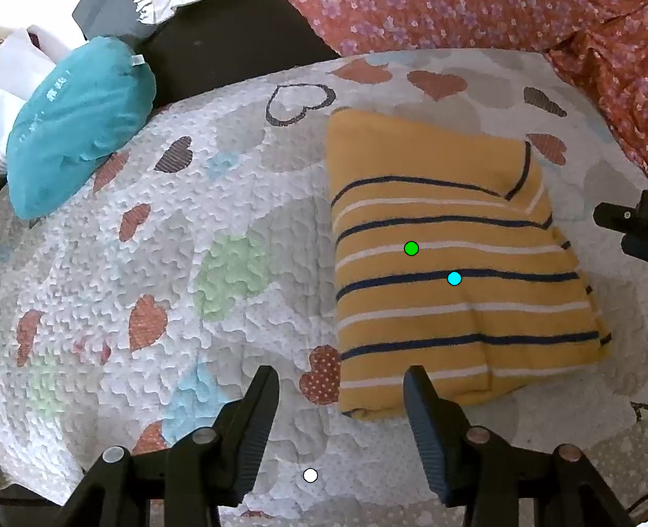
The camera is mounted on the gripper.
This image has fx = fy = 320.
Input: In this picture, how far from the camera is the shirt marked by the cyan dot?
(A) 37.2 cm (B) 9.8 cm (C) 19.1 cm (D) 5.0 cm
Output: C
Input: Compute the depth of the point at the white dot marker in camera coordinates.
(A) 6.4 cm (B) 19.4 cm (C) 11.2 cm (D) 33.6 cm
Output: B
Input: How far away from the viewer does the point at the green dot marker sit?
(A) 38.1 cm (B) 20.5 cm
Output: B
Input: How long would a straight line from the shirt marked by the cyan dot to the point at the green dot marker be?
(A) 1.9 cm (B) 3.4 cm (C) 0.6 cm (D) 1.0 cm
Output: B
